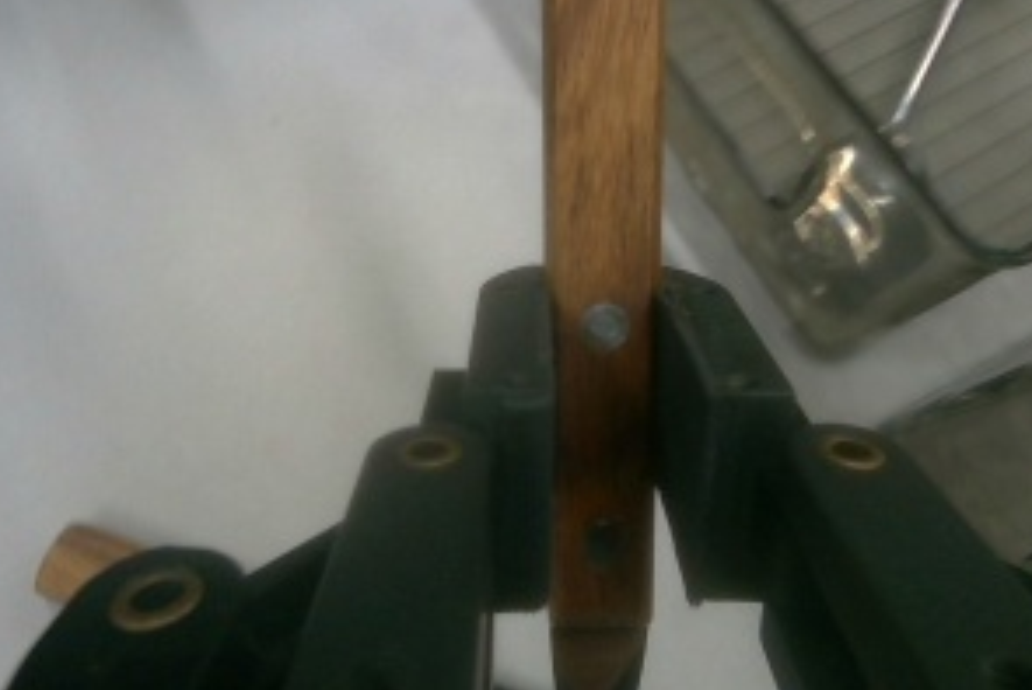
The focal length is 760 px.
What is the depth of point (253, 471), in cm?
18.8
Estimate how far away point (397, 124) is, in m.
0.225
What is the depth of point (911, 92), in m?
0.234
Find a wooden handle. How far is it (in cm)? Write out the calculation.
Position in the image: (589, 264)
Opposite edges: (550, 274), (659, 274)
Span in pixels = 659 - 550 = 109 px
Physical span ≈ 1.2 cm
Distance from the camera = focal length * physical span / span in pixels = 760 * 1.2 / 109 = 8.4 cm
